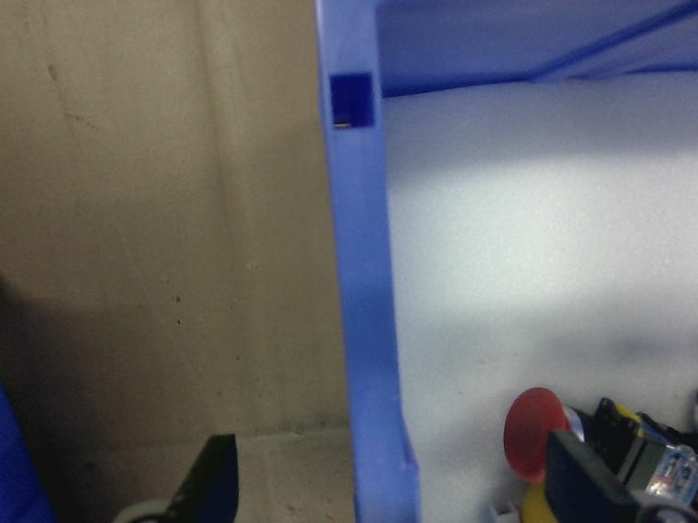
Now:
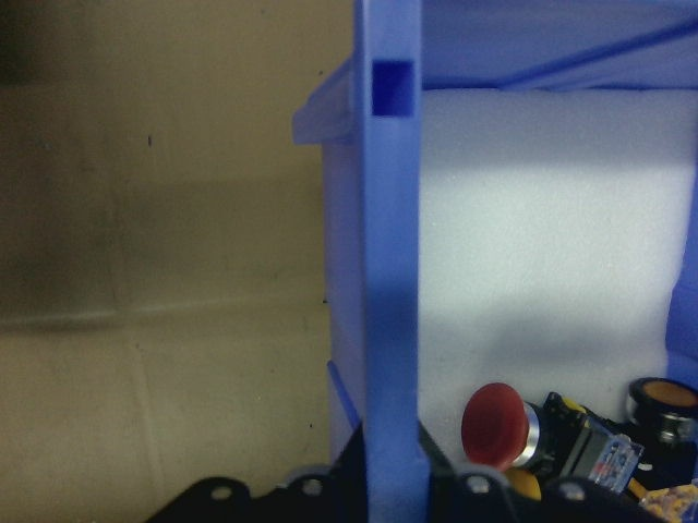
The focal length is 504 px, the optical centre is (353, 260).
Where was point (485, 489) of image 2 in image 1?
on the gripper
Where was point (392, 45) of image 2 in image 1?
moved
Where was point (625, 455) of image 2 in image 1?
moved
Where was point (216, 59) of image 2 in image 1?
out of view
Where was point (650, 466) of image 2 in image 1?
out of view
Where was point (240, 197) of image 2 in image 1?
out of view
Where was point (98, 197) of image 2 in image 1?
out of view
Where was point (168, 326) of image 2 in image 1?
out of view
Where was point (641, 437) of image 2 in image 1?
out of view
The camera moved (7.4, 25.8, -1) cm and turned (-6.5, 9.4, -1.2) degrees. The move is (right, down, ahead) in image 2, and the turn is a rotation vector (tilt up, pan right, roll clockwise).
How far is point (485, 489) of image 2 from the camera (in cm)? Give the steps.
Match in image 1: it moves with the camera, so can't triangulate
Depth ~ 11.1 cm
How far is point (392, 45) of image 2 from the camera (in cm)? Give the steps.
Match in image 1: it moved, so can't triangulate
Depth ~ 8.3 cm
